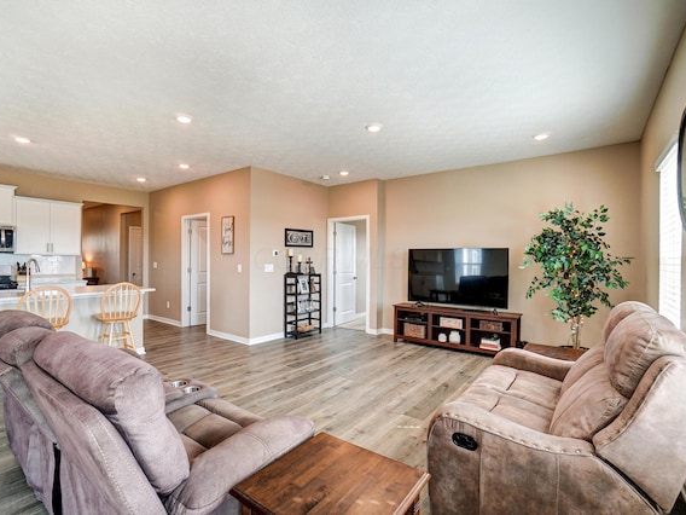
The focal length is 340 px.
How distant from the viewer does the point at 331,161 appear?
482 centimetres

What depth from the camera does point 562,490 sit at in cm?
127

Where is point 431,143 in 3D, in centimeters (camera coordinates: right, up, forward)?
(104, 135, 411)

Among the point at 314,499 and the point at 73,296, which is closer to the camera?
the point at 314,499

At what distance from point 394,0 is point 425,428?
283 centimetres

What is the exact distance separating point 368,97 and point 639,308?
2362 mm

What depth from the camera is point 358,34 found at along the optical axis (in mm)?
2117

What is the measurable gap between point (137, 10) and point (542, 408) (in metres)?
3.14

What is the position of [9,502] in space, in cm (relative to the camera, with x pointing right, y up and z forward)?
(-181, -132, 178)

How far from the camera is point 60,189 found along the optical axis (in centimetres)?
579

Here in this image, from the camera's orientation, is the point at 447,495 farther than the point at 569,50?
No

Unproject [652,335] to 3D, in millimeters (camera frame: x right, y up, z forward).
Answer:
(1137, -287, 1308)

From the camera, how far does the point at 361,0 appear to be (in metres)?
1.84

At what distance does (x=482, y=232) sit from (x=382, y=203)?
5.69ft

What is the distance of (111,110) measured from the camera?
3.12 meters

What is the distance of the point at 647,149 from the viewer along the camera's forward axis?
355 centimetres

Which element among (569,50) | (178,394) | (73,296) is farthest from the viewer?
(73,296)

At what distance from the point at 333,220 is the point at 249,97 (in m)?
3.69

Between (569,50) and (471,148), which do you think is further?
(471,148)

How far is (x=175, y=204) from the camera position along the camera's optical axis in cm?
640

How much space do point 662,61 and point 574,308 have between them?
2.21 m

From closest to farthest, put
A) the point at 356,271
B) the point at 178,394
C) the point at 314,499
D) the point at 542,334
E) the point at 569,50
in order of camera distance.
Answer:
the point at 314,499 < the point at 178,394 < the point at 569,50 < the point at 542,334 < the point at 356,271

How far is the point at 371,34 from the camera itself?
2.12m
